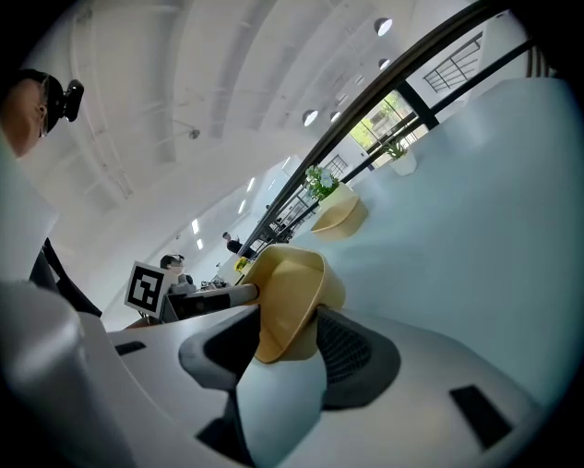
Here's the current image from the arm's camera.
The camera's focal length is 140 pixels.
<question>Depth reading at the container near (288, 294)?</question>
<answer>152 millimetres</answer>
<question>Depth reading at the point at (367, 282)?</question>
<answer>171 millimetres</answer>
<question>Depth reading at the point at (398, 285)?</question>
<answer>129 millimetres</answer>
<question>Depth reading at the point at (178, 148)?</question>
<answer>2186 millimetres</answer>
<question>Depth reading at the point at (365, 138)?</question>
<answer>4886 millimetres</answer>
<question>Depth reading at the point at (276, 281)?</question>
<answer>176 millimetres</answer>
